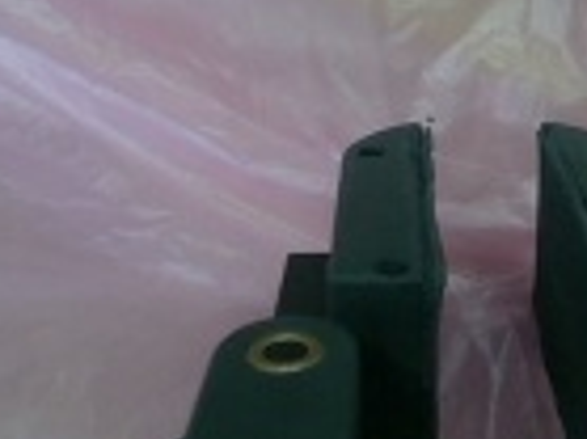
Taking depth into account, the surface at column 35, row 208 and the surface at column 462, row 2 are 2 in apart.
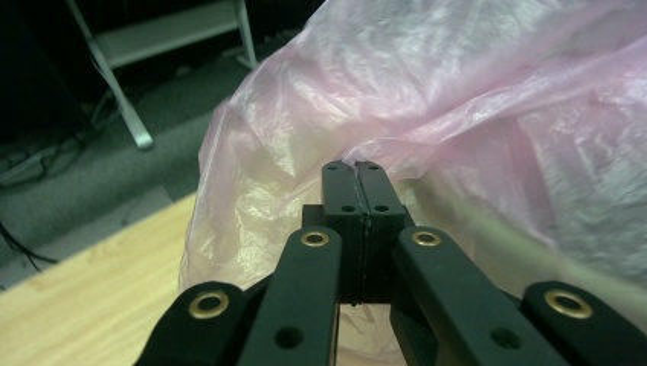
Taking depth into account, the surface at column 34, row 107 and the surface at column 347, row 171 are 66 in apart.
